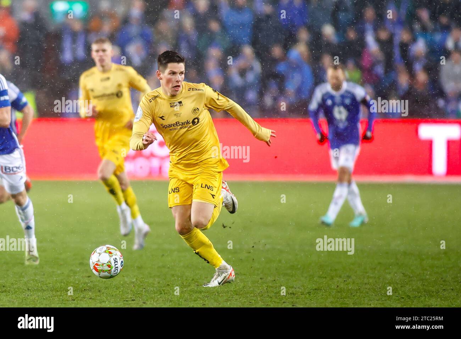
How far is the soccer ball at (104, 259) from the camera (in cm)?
999.2
